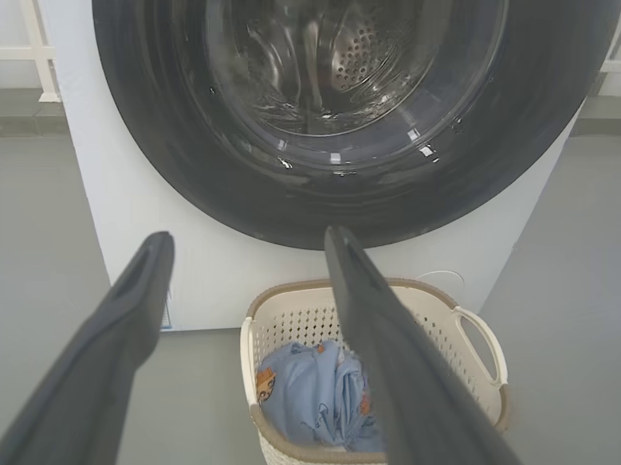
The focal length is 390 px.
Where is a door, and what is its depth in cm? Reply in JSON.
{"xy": [132, 91], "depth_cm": 37.9}
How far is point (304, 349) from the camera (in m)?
0.581
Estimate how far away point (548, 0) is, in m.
0.359
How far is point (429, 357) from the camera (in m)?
0.068
